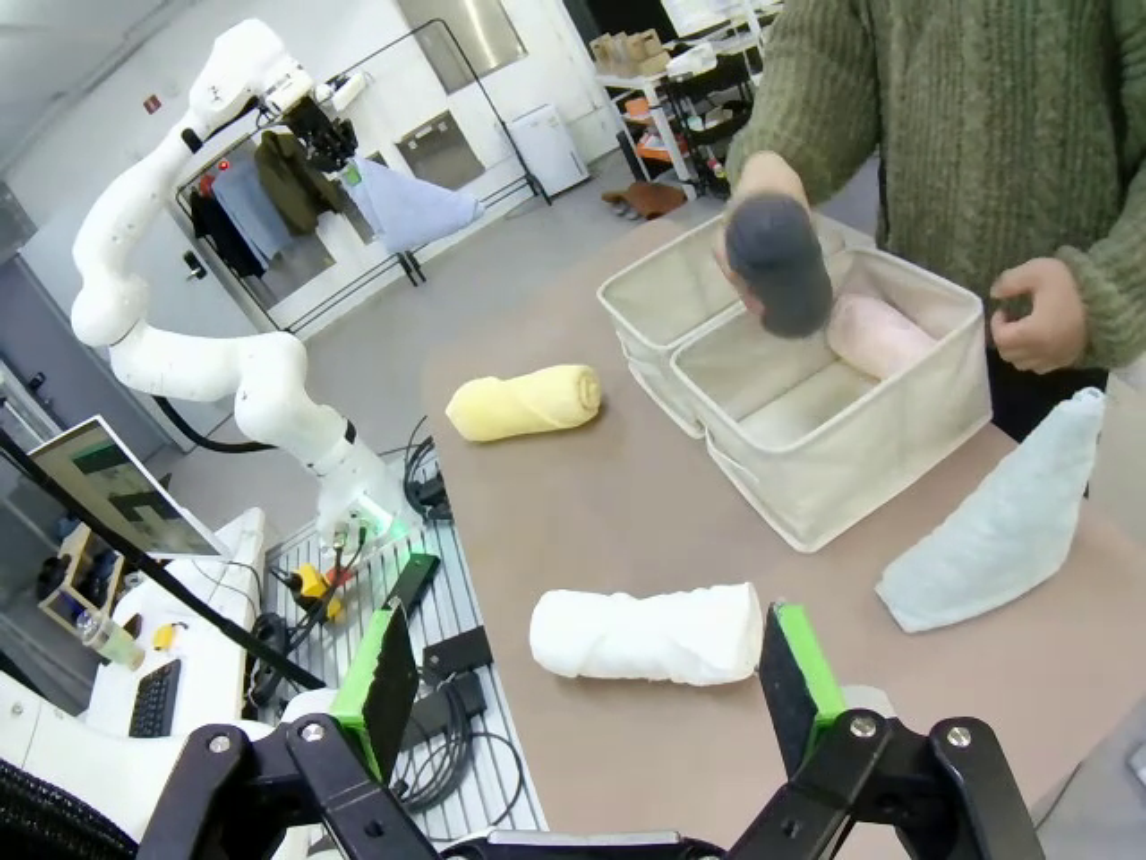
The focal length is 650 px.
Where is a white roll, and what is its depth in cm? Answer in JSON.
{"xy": [699, 636], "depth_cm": 51.5}
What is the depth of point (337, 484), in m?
1.109
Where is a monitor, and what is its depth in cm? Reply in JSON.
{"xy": [90, 461], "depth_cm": 94.4}
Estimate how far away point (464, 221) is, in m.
1.033
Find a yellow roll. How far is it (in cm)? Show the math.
Pixel: (555, 398)
Endpoints: (519, 377), (528, 432)
Size in the image = sqrt((528 - 519)**2 + (432 - 377)**2) = 56 px
True size ~ 7.8 cm
Depth = focal length * true size / size in the image = 650 * 7.8 / 56 = 90.5 cm
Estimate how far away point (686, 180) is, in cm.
328.9
